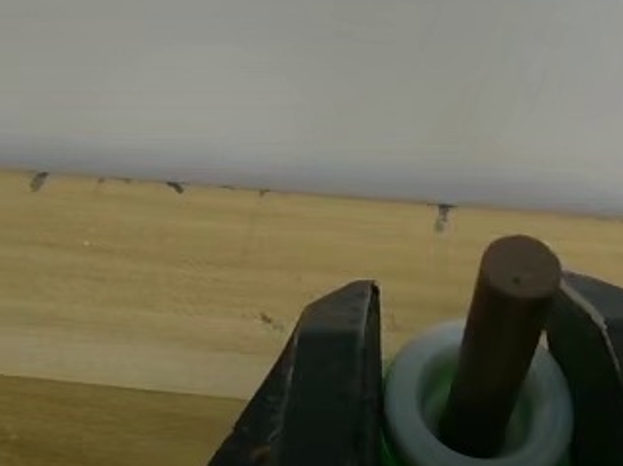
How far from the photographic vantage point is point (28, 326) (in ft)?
0.574

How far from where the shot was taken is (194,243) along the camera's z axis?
0.186 m

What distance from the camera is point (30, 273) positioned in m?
0.185

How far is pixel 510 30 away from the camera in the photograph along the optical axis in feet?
0.545

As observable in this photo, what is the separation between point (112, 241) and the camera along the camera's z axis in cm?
18.9

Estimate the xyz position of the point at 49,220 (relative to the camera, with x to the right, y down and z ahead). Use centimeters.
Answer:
(-6.4, -0.3, 19.7)

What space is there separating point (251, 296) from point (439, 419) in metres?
0.097

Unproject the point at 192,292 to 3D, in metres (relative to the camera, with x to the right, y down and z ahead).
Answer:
(-0.026, 0.013, 0.176)

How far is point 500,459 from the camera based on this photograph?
77 mm

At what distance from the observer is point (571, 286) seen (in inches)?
3.29

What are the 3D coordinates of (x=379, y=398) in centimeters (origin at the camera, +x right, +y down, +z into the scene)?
(0.7, 1.6, 7.6)

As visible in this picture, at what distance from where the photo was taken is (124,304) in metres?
0.176

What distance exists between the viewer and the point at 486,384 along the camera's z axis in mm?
74
